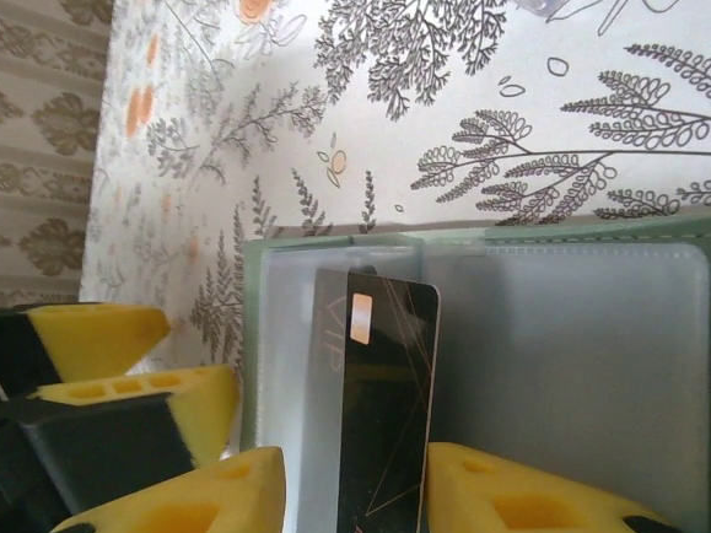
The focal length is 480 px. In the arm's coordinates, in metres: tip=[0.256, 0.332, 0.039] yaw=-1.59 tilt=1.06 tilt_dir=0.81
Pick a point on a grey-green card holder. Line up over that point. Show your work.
Grey-green card holder: at (569, 359)
Where the gripper would land: (392, 461)
Offset right in the picture ≈ 0.034 m
Offset up in the picture ≈ 0.020 m
Picture right, in the arm's axes = (cos(yaw), sin(yaw)) = (cos(-1.59), sin(-1.59)) = (-0.019, -1.000)
Picture up, in the arm's axes = (-sin(yaw), cos(yaw)) = (1.000, -0.019)
Move = offset right × picture right + offset up × picture up = 0.034 × (-0.019, -1.000) + 0.020 × (1.000, -0.019) = (0.019, -0.034) m
Target = tip + move = (0.256, 0.332) + (0.019, -0.034) = (0.275, 0.298) m
Distance to move = √(0.019² + (-0.034)²) = 0.039 m
Lined up already (within 0.02 m)? 0.039 ≥ 0.02, so no
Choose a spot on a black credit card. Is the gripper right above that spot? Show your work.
Black credit card: at (384, 396)
Where the gripper would land: (392, 461)
Offset right in the picture ≈ 0.000 m
Offset up in the picture ≈ 0.014 m
Picture right, in the arm's axes = (cos(yaw), sin(yaw)) = (cos(-1.59), sin(-1.59)) = (-0.019, -1.000)
Picture up, in the arm's axes = (-sin(yaw), cos(yaw)) = (1.000, -0.019)
Move = offset right × picture right + offset up × picture up = 0.000 × (-0.019, -1.000) + 0.014 × (1.000, -0.019) = (0.014, 0.000) m
Target = tip + move = (0.256, 0.332) + (0.014, 0.000) = (0.270, 0.332) m
Distance to move = √(0.014² + 0.000²) = 0.014 m
Lined up (within 0.02 m)? 0.014 < 0.02, so yes
